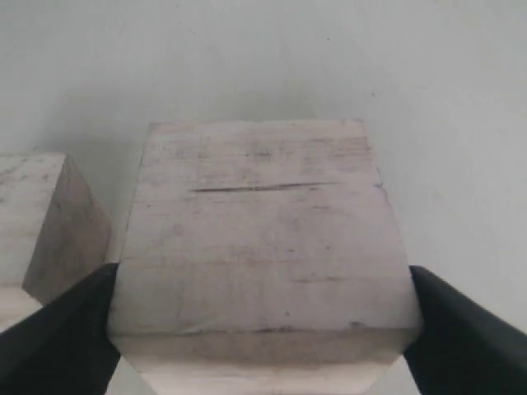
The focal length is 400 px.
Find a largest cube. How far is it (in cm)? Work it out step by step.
Location: (263, 239)
Edge pixels: (120, 259), (405, 256)
Apparent size = √((405 − 120)² + (259 − 256)²) = 285 px
Real size ≈ 7.5 cm
Distance = focal length × real size / apparent size = 400 × 7.5 / 285 = 10.5 cm
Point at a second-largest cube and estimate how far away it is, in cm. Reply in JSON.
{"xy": [41, 214], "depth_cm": 14.6}
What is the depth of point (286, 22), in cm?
32.5
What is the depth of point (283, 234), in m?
0.111
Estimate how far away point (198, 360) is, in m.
0.108
